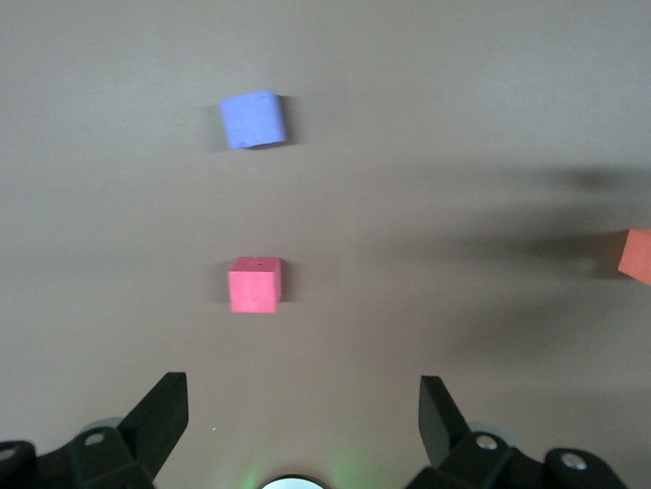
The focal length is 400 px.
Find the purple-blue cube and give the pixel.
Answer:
[252, 118]

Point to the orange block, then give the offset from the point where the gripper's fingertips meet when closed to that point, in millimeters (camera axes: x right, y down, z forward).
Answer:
(636, 255), offset (440, -53, 382)

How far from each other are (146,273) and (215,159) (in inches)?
7.90

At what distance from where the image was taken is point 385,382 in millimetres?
628

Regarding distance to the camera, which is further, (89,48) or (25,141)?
(25,141)

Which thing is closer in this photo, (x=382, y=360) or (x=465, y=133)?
(x=465, y=133)

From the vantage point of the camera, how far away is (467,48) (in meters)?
0.49

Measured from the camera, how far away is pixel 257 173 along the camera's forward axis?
0.54m

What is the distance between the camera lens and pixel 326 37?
491 millimetres

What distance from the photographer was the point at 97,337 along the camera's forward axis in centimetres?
61.2

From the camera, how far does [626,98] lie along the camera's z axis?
506 millimetres

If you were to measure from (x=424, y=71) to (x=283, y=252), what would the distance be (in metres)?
0.30

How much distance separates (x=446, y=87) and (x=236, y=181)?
0.996 ft

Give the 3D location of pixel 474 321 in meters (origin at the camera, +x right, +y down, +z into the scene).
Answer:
(0.221, 0.110, 0.597)

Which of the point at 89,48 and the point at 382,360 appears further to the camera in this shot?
the point at 382,360

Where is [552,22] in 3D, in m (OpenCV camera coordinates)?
(0.277, -0.279, 0.483)

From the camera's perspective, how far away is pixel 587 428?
2.126 ft

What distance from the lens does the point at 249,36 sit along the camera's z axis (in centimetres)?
49.1

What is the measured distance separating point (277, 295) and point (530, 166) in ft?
1.28

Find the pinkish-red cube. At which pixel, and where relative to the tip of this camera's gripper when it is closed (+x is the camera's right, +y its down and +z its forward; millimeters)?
(254,283), offset (-87, -16, 358)
